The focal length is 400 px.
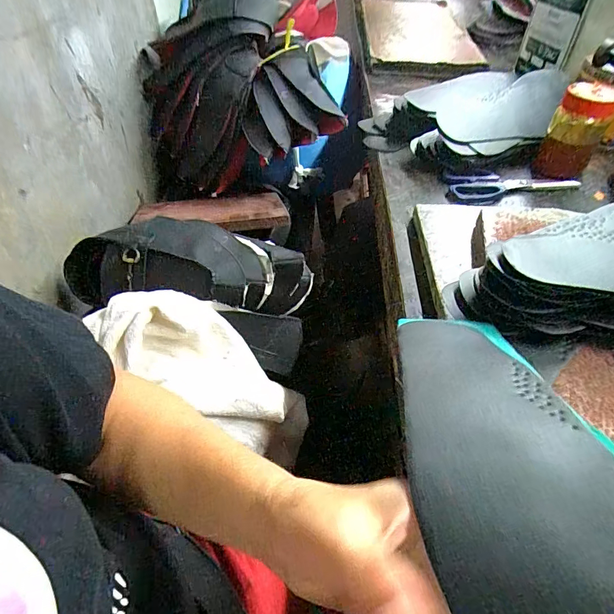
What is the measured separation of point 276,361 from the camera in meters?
0.543

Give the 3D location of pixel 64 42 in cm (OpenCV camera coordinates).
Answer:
(-35.9, -39.2, 59.4)

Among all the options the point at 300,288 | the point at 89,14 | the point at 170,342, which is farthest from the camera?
the point at 89,14

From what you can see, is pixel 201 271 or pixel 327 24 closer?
pixel 201 271

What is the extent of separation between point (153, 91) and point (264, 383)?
623mm

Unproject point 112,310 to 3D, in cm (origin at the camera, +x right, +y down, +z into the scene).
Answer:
(-21.2, 0.4, 43.8)

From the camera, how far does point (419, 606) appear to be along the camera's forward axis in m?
0.125

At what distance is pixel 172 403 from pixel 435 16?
1218 mm

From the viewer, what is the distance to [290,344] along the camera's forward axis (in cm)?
54.6

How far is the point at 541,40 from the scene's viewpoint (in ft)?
2.541

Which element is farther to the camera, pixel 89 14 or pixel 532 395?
pixel 89 14

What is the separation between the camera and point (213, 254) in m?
0.531

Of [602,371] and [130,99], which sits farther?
[130,99]

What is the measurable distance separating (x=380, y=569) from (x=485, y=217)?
1.330 feet

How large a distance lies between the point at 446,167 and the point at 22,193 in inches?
22.58

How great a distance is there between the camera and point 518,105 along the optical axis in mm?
612

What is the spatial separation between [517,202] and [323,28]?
0.637 meters

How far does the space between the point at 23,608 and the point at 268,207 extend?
0.683 meters

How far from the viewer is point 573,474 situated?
0.578ft

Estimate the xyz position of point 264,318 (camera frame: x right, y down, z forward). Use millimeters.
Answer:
(-55, 15, 518)

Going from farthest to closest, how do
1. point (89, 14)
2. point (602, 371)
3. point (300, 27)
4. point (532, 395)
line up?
point (300, 27) → point (89, 14) → point (602, 371) → point (532, 395)

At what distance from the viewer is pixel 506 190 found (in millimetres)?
556

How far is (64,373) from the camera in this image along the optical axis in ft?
0.817
